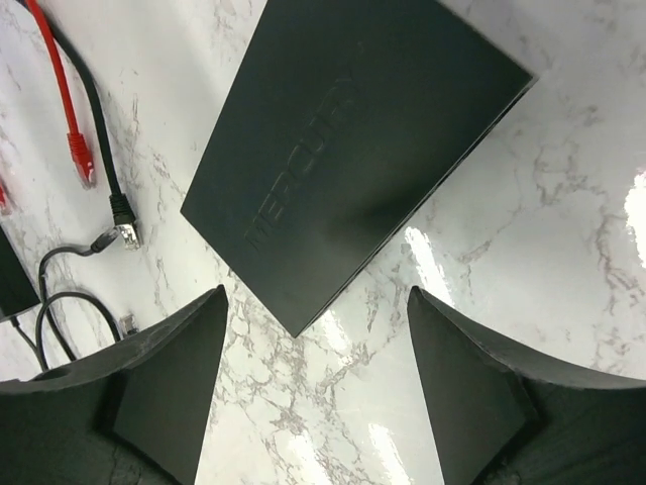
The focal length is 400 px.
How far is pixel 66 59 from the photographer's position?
28.3 centimetres

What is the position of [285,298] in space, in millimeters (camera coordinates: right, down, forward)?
(-19, 28, 204)

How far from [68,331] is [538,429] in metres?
0.503

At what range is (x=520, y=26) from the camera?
0.136 metres

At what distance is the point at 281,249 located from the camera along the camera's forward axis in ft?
0.638

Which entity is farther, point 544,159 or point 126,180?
point 126,180

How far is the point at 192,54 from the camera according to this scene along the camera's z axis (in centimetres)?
21.9

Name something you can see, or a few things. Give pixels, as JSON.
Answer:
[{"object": "red cable", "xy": [69, 111]}]

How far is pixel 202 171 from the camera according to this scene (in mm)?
207

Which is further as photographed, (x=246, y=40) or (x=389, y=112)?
(x=246, y=40)

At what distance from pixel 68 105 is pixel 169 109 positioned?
97 mm

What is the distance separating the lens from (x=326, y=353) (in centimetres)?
23.6

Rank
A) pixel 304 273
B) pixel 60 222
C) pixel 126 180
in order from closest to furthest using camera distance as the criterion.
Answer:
1. pixel 304 273
2. pixel 126 180
3. pixel 60 222

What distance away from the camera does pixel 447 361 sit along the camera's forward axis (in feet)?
0.341

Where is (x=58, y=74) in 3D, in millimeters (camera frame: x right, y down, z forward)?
(-184, -118, 273)

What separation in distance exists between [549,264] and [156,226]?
0.249m

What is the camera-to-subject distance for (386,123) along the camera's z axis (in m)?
0.146

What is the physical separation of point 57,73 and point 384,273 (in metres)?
0.266
